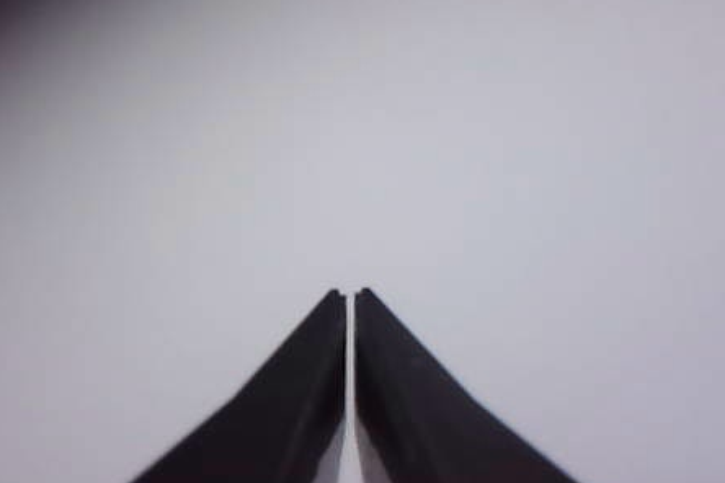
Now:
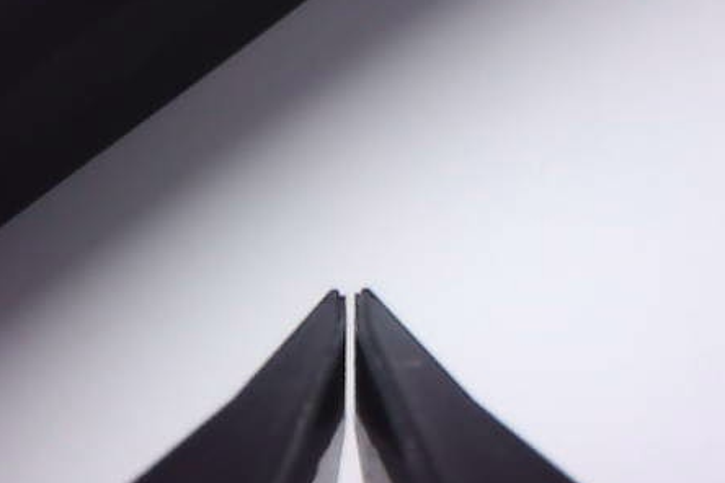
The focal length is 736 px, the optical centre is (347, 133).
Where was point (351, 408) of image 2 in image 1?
moved
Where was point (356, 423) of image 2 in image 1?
moved
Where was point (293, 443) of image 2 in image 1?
on the gripper
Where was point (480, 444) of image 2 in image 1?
on the gripper
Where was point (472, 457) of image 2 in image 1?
on the gripper
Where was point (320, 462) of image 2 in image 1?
on the gripper
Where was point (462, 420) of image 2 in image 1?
on the gripper
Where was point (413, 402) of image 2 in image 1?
on the gripper
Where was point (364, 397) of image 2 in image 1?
on the gripper
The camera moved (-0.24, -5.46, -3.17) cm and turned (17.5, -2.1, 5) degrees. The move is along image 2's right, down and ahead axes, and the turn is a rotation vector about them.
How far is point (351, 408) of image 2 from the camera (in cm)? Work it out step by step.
Same point in image 1: it moved, so can't triangulate
Estimated depth ≈ 10.3 cm
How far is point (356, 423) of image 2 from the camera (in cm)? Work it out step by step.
Same point in image 1: it moved, so can't triangulate
Estimated depth ≈ 10.4 cm
